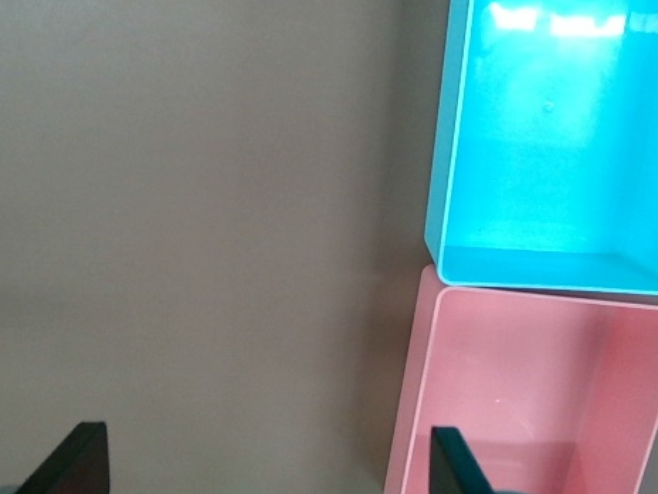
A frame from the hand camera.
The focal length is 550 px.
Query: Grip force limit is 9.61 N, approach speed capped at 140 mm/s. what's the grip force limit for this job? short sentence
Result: The grip force limit is 9.61 N.
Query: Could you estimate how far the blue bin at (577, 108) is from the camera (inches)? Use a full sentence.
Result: Along the camera's viewing axis, the blue bin at (577, 108) is 22.3 inches out.
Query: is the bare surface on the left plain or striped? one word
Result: Plain
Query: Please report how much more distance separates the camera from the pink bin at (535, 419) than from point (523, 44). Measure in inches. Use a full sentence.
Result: How much farther the pink bin at (535, 419) is than point (523, 44) from the camera: 4.3 inches.
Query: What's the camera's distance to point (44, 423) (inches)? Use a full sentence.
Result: The picture puts point (44, 423) at a depth of 24.6 inches.
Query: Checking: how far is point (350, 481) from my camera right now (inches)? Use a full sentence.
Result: The z-distance from the camera to point (350, 481) is 26.3 inches.
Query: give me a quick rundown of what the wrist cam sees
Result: Two open containers sit next to each other on the right, a blue one above a pink one, and no items are visible in the parts in view. The rest is mostly bare surface, with two dark gripper fingers poking in at the bottom edge.
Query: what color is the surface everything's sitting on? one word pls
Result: Gray
